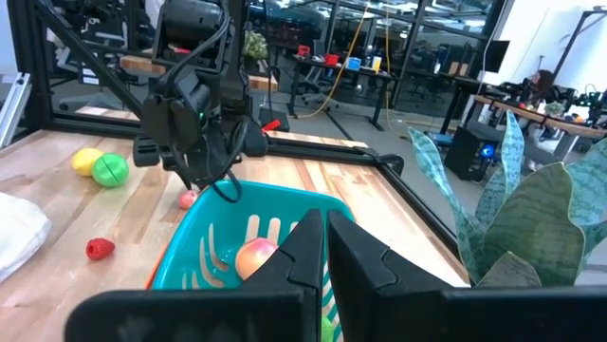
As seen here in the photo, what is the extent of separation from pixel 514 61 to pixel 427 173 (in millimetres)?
4868

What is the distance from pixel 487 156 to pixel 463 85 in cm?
109.3

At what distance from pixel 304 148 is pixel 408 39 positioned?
3917 mm

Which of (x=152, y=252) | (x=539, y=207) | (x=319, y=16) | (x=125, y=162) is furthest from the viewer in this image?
(x=319, y=16)

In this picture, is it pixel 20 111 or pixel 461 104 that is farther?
pixel 461 104

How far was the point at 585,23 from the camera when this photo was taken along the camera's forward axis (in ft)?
12.042

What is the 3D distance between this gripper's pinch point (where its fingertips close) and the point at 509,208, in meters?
0.190

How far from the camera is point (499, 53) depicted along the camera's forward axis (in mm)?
3522

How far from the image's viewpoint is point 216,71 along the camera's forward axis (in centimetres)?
32.9

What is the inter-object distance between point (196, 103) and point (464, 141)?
333.7cm

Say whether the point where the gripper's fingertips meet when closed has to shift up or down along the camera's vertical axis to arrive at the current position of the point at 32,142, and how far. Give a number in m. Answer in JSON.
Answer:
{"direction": "up", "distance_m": 0.081}

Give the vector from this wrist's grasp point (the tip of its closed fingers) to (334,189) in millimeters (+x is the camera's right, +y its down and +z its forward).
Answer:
(74, 26, 639)

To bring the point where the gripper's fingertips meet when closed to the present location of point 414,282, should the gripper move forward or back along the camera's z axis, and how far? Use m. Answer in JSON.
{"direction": "back", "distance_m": 0.049}

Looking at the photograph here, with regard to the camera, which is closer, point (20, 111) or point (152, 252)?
point (152, 252)

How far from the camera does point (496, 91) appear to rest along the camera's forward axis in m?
3.524

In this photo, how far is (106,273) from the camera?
406 mm

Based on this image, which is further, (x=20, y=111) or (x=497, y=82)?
(x=497, y=82)

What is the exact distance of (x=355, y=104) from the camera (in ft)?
13.253

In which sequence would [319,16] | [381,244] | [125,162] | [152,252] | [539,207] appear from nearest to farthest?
[381,244], [539,207], [152,252], [125,162], [319,16]

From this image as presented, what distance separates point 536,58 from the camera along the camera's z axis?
3965 millimetres

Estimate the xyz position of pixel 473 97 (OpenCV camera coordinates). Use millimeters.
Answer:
(1980, -832, 3484)

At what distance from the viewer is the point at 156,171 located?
65.8 cm

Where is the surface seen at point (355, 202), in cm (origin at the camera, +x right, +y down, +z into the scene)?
(12.8, 7.3, 71.0)

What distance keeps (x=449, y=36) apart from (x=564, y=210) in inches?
189.24

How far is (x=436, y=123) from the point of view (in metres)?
4.556

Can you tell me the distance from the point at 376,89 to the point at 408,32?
963 mm

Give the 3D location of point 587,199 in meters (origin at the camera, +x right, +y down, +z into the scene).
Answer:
(0.299, 0.029, 0.317)
